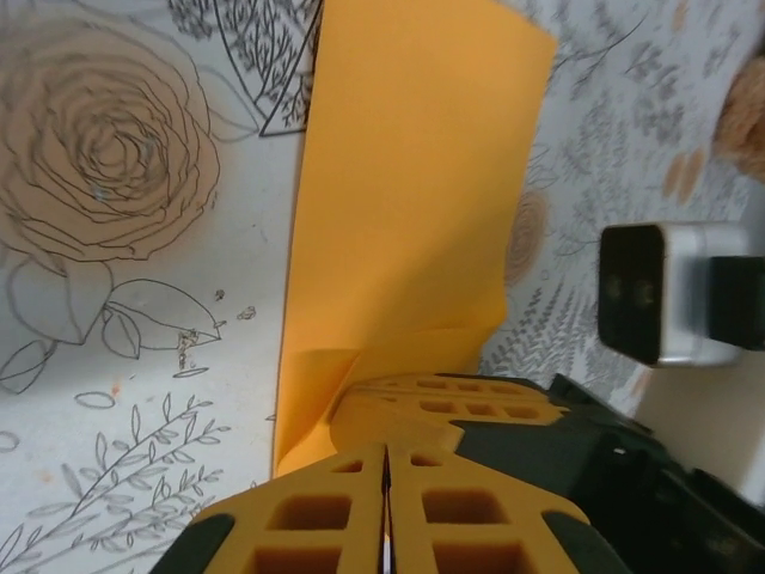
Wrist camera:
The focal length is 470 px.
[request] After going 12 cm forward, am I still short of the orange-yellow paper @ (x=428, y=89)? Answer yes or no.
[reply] No
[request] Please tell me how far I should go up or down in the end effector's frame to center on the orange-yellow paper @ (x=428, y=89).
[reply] It's 6.6 cm up in the gripper's frame.
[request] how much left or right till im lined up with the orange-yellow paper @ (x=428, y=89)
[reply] Approximately 1.1 cm right.
